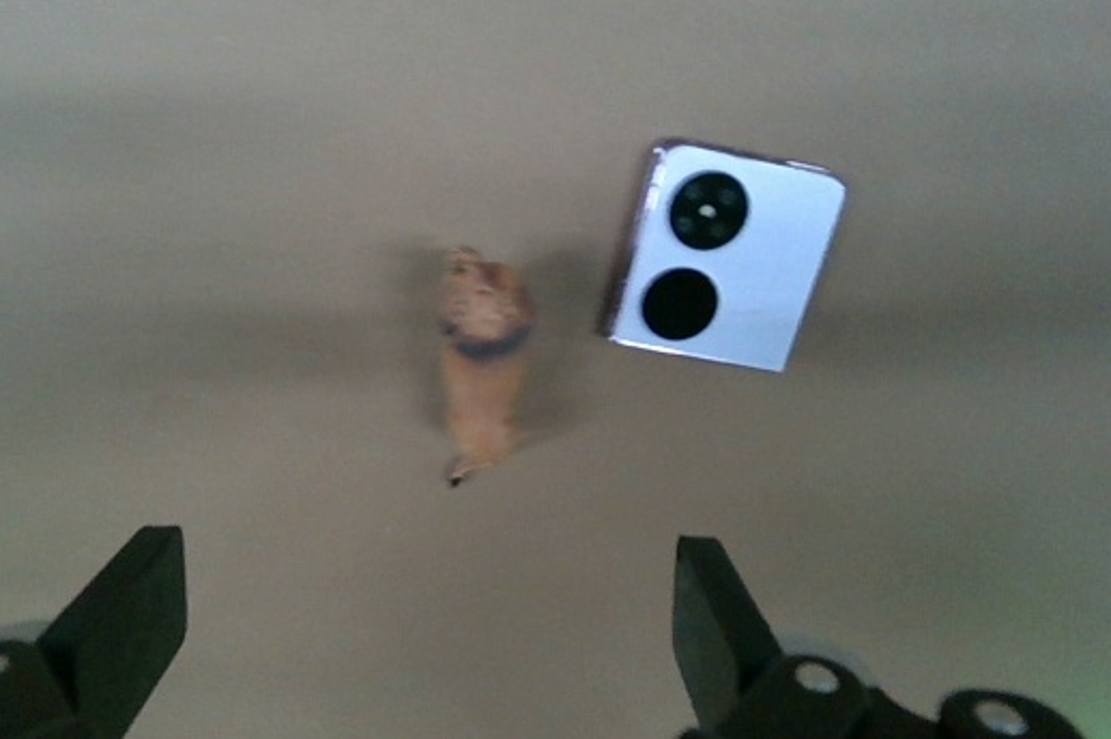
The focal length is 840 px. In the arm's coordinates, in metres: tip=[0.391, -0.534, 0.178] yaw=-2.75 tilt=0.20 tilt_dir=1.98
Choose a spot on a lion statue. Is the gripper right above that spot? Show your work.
Lion statue: at (482, 359)
Spot straight below the gripper: (450, 350)
Error right in the picture ≈ 0.011 m
Error up in the picture ≈ -0.005 m
Picture right, in the arm's axes = (cos(yaw), sin(yaw)) = (cos(-2.75), sin(-2.75)) = (-0.924, -0.382)
Picture up, in the arm's axes = (-sin(yaw), cos(yaw)) = (0.382, -0.924)
Move = error right × picture right + error up × picture up = 0.011 × (-0.924, -0.382) + (-0.005) × (0.382, -0.924) = (-0.012, 0.000) m
New position = tip + move = (0.391, -0.534) + (-0.012, 0.000) = (0.379, -0.534) m
Distance to move = √((-0.012)² + 0.000²) = 0.012 m
Lined up (within 0.02 m)? 0.012 < 0.02, so yes
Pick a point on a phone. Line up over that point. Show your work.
Phone: at (729, 258)
Spot straight below the gripper: (450, 350)
Error right in the picture ≈ 0.106 m
Error up in the picture ≈ 0.017 m
Picture right, in the arm's axes = (cos(yaw), sin(yaw)) = (cos(-2.75), sin(-2.75)) = (-0.924, -0.382)
Picture up, in the arm's axes = (-sin(yaw), cos(yaw)) = (0.382, -0.924)
Move = error right × picture right + error up × picture up = 0.106 × (-0.924, -0.382) + 0.017 × (0.382, -0.924) = (-0.091, -0.056) m
New position = tip + move = (0.391, -0.534) + (-0.091, -0.056) = (0.300, -0.590) m
Distance to move = √((-0.091)² + (-0.056)²) = 0.107 m
Lined up to begin with (within 0.02 m)? 0.107 ≥ 0.02, so no
